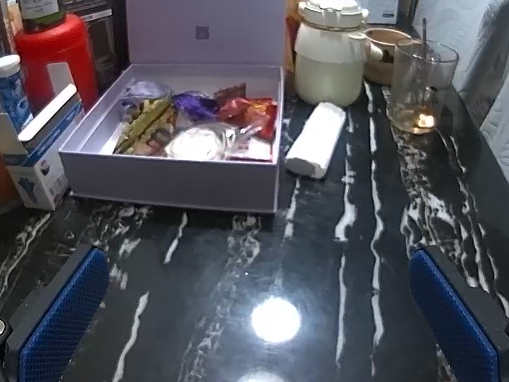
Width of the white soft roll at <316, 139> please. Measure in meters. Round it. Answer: Best guess: 0.04 meters.
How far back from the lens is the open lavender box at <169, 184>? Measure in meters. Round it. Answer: The depth is 0.35 meters.
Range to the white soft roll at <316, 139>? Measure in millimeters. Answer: That's 427 millimeters.
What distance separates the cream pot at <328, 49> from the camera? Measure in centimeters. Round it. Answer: I'd estimate 47 centimeters.
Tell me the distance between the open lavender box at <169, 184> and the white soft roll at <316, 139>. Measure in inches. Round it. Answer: Straight line: 7 inches.
